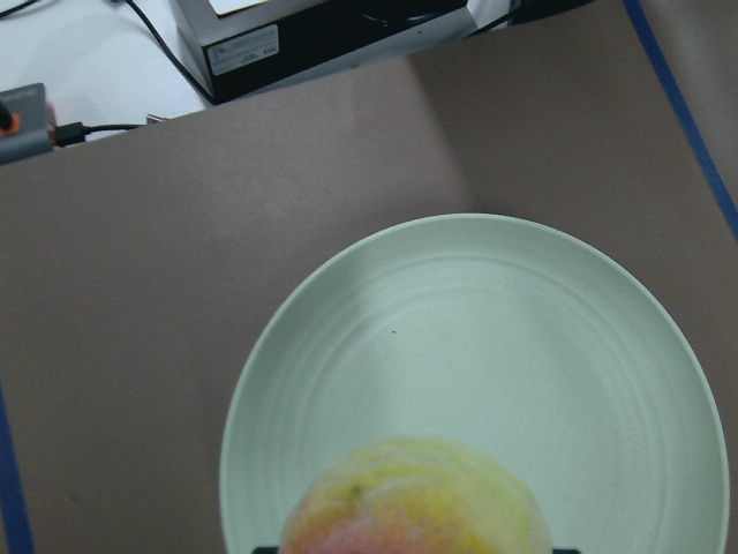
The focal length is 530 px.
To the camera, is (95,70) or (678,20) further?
(95,70)

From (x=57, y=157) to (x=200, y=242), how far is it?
0.292 ft

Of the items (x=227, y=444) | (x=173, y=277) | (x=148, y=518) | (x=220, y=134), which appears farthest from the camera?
(x=220, y=134)

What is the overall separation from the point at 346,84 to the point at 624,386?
22.2 cm

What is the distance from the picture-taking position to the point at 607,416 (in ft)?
0.88

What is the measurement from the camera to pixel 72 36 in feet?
1.32

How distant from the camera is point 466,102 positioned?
0.31 metres

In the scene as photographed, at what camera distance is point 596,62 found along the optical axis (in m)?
0.33

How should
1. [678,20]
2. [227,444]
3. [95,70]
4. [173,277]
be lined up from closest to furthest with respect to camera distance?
[227,444], [173,277], [678,20], [95,70]

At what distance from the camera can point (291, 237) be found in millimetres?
282

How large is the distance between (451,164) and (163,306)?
0.17 metres

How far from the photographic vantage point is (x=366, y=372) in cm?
26.2

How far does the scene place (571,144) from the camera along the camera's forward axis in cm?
31.4

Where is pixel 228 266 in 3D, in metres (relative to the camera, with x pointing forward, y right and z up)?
(0.274, -0.072, 0.005)

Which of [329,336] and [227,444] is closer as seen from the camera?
[227,444]

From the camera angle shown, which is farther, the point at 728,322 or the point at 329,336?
the point at 728,322

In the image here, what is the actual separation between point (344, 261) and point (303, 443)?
0.09 metres

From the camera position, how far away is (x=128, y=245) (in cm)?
27.2

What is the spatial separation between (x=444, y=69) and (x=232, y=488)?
0.833 ft

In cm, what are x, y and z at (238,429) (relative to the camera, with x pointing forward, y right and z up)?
(22.6, -5.6, -6.6)

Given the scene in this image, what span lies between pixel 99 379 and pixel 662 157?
334 mm

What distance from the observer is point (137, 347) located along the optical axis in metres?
0.26

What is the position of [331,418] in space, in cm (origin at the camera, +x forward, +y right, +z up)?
(25.4, -1.8, -6.8)
